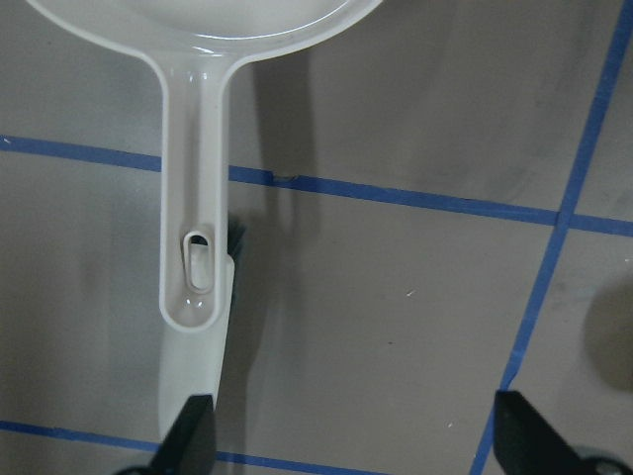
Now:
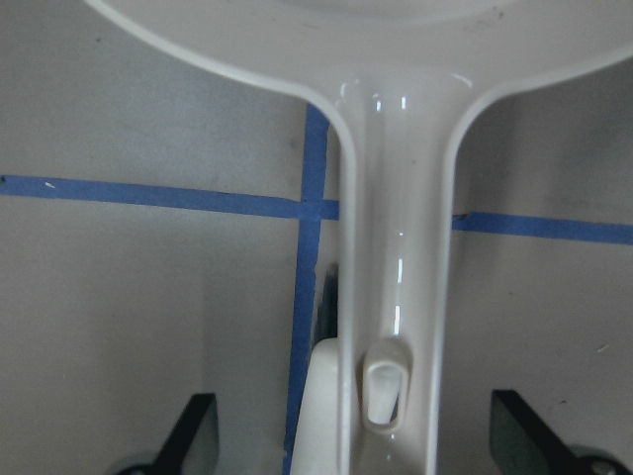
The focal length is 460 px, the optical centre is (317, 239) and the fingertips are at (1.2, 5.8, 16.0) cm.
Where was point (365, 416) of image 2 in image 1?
[188, 279]
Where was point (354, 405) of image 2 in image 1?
[180, 270]
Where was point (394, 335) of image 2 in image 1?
[207, 222]
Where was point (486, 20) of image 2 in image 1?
[281, 40]
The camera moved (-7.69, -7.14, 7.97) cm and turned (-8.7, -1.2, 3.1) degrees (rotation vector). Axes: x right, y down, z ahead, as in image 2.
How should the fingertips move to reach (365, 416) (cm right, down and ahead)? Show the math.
In image 1: (188, 279)
Lens distortion: small
Without the rotation = (188, 279) rotated by (8.7, 1.2, -3.1) degrees = (199, 216)
Disparity in y = 216 - 416 = -200 px
Pixels from centre = 216 - 239 = -23 px
Depth = (focal length × move down - pixels from centre × move ahead) / disparity = (460 × (-7.14) - (-23) × 7.97) / (-200) = (-3284.4 - (-183.31)) / (-200) = -3101.09 / (-200) = 15.5 cm
Right of the camera = (x - centre x) × depth / focal length = (365 - 317) × 15.5 / 460 = 1.6 cm
Down from the camera = (y - centre y) × depth / focal length = (416 - 239) × 15.5 / 460 = 6.0 cm
Offset = (right, down, depth) - fingertips = (1.6, 6.0, 15.5) - (1.2, 5.8, 16.0) = (0.4, 0.2, -0.5) cm
Would the fingertips close on that exact spot? yes
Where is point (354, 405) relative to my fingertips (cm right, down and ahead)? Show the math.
In image 1: (180, 270)
Lens distortion: small
Without the rotation = (180, 270) rotated by (8.7, 1.2, -3.1) degrees = (190, 207)
Disparity in y = 207 - 405 = -198 px
Pixels from centre = 207 - 239 = -32 px
Depth = (focal length × move down - pixels from centre × move ahead) / disparity = (460 × (-7.14) - (-32) × 7.97) / (-198) = (-3284.4 - (-255.04)) / (-198) = -3029.36 / (-198) = 15.3 cm
Right of the camera = (x - centre x) × depth / focal length = (354 - 317) × 15.3 / 460 = 1.2 cm
Down from the camera = (y - centre y) × depth / focal length = (405 - 239) × 15.3 / 460 = 5.5 cm
Offset = (right, down, depth) - fingertips = (1.2, 5.5, 15.3) - (1.2, 5.8, 16.0) = (0.0, -0.3, -0.7) cm
Would the fingertips close on that exact spot? yes
